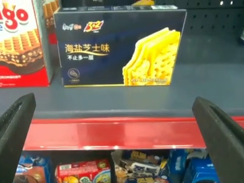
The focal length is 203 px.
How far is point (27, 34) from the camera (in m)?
0.23
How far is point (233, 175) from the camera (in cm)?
8.6
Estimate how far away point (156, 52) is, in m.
0.27
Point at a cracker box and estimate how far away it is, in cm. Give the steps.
Location: (120, 46)
Edge pixels: (57, 47), (179, 45)
Size in the image = sqrt((179 - 57)^2 + (47 - 45)^2) = 122 px
Actual size ≈ 16.0 cm
Distance from the camera = focal length * actual size / size in the image = 203 * 16.0 / 122 = 26.6 cm
